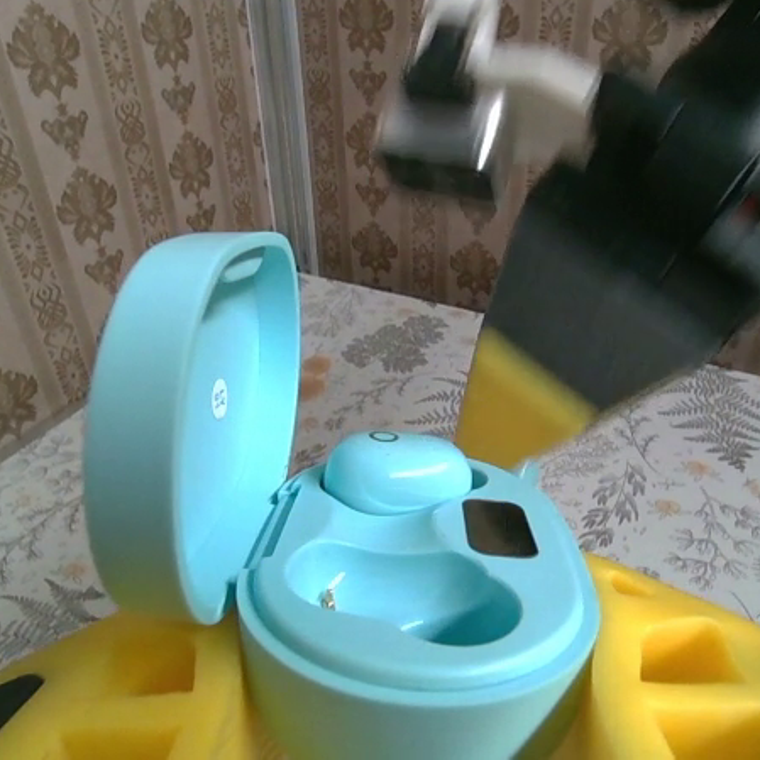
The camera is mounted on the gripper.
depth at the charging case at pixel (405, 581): 3 in
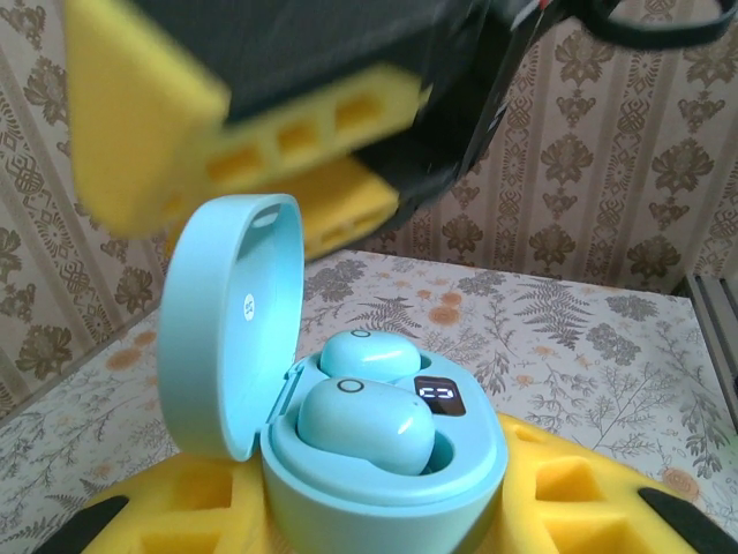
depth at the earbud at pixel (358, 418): 2 in
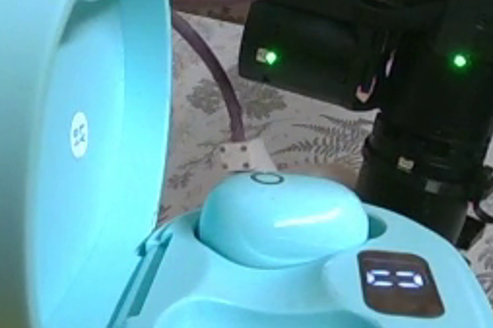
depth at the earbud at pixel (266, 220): 3 in
